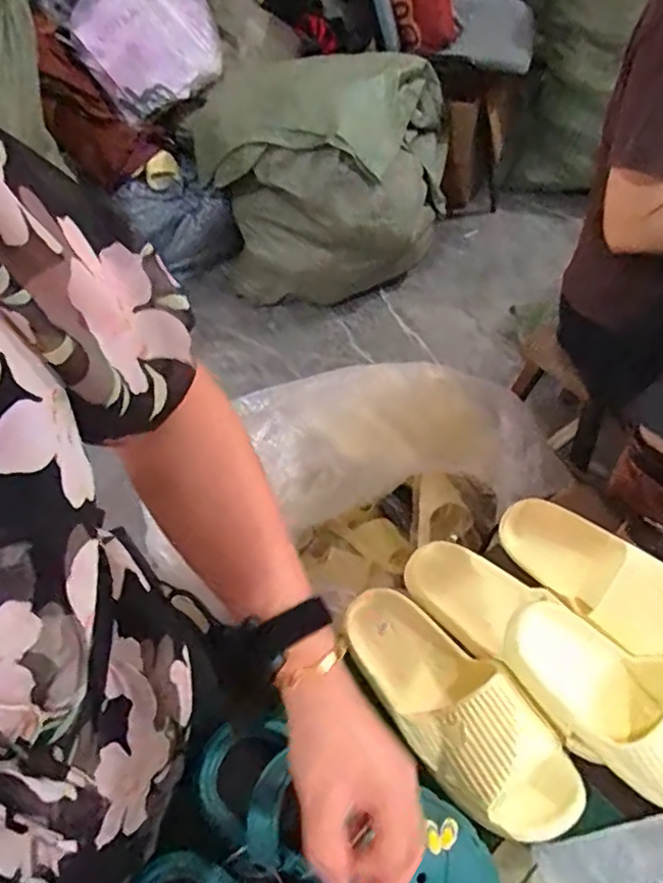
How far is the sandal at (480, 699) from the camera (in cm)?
58.4
